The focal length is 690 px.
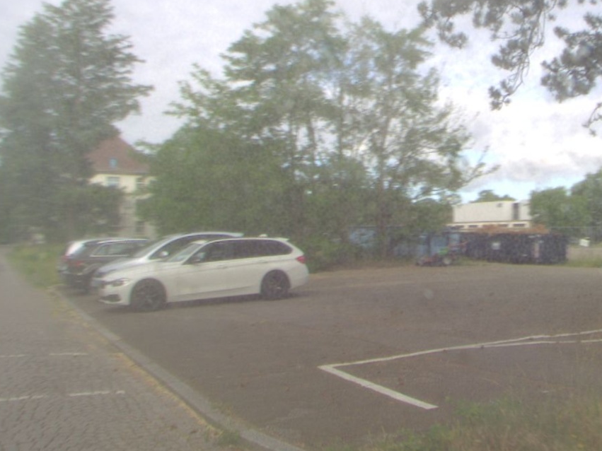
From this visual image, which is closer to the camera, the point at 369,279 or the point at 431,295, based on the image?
the point at 431,295

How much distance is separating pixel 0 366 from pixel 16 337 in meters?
2.59

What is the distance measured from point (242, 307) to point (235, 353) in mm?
5594

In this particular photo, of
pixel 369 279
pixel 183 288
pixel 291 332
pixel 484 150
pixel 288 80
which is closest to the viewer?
pixel 291 332

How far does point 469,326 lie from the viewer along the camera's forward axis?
10.9m

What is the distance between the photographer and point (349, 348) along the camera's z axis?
30.3 ft

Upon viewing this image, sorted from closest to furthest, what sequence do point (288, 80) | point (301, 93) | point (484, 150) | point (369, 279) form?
point (369, 279) → point (301, 93) → point (288, 80) → point (484, 150)

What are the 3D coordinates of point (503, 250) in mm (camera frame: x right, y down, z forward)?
(10818, 1282, 36070)

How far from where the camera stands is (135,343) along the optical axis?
35.7 ft

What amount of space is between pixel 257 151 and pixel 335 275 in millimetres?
5200

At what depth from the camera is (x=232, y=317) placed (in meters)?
13.4

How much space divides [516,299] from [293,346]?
638cm

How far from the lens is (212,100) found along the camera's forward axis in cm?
2619

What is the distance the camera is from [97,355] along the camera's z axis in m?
10.0

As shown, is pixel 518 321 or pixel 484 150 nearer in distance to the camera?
pixel 518 321

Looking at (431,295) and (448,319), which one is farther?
(431,295)

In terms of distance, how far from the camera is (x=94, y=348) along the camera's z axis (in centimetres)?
1086

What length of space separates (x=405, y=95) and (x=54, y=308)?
47.4ft

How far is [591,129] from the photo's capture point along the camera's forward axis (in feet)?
39.5

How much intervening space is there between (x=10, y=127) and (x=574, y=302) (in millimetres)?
79727

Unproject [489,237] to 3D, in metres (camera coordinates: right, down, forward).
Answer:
(10.27, 0.61, 36.71)

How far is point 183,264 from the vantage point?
15411 millimetres

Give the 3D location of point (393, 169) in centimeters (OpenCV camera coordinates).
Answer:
(369, -216, 2734)
